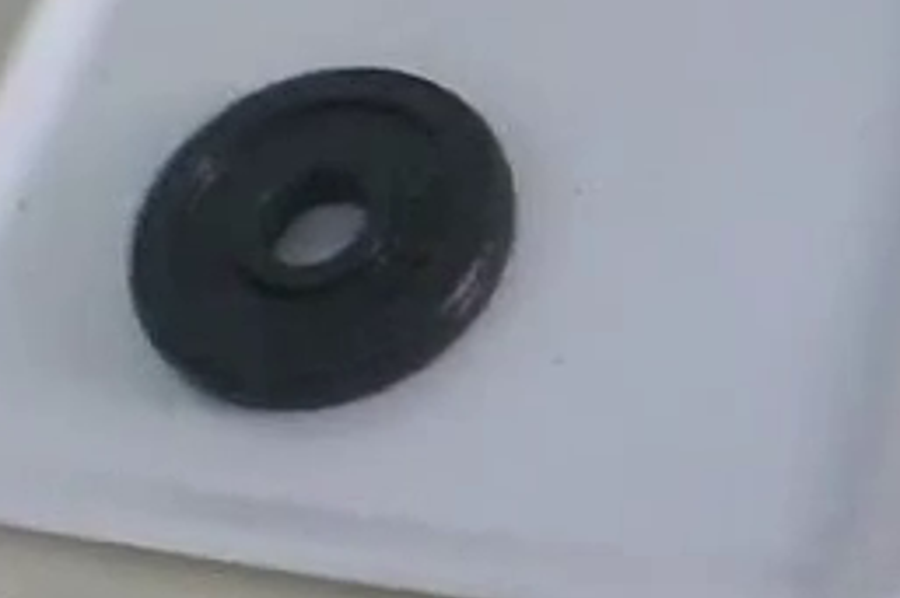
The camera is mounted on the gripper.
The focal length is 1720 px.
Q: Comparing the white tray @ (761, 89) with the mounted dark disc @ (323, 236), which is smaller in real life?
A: The mounted dark disc
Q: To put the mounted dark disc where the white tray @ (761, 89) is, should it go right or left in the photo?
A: Right
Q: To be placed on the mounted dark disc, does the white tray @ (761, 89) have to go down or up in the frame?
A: Down
